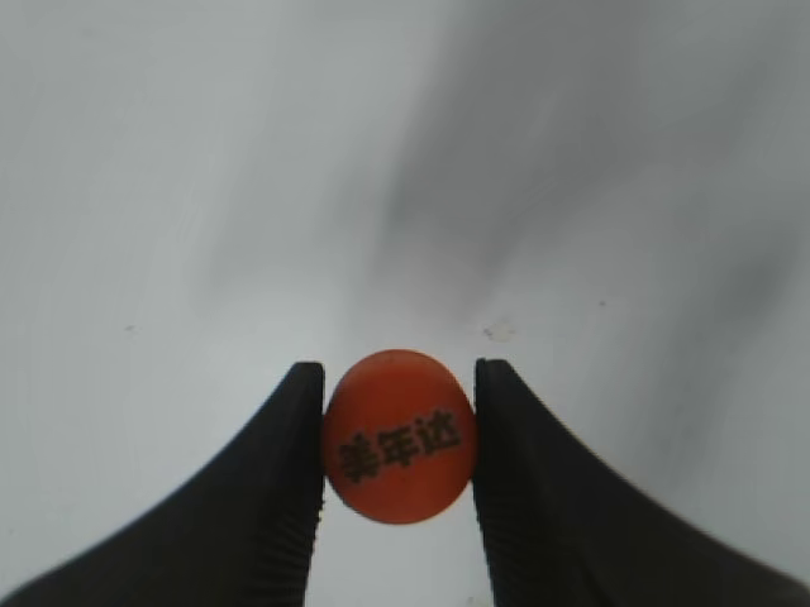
> gripper aperture needed for the orange cap?
2.6 cm.
